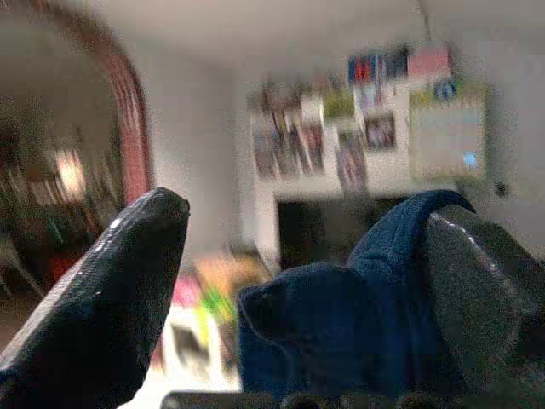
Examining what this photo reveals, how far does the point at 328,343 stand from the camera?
92mm

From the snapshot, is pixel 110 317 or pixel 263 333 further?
pixel 263 333

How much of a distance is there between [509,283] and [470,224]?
1.7 cm

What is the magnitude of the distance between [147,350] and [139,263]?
0.70 inches

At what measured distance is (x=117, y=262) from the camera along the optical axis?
64 millimetres

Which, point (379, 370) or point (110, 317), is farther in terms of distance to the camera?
point (379, 370)

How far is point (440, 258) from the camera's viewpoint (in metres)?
0.083

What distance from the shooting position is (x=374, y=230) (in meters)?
0.106

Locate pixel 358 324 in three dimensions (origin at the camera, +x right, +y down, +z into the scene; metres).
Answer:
(0.023, 0.033, 0.093)

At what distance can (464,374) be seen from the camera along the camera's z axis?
75mm

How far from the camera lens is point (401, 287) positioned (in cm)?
9.1

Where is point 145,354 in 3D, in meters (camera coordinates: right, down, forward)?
(-0.025, 0.031, 0.069)

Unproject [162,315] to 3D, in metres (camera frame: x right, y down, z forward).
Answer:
(-0.024, 0.025, 0.076)

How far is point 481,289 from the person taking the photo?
2.78 inches

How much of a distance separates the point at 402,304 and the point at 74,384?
7.6cm

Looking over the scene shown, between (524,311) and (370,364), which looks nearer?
(524,311)

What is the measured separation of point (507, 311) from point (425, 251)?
0.085 ft

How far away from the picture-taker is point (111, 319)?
61 mm

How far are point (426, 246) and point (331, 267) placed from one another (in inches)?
1.03

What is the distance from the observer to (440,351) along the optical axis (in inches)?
3.61

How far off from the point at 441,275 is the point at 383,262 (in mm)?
15
